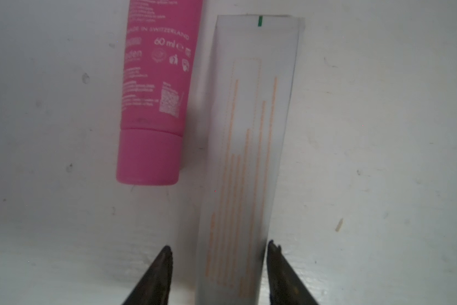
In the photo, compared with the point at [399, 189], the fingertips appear lower.
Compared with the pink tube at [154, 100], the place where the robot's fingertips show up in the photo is lower.
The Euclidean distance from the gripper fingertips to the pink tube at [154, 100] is 77 mm.
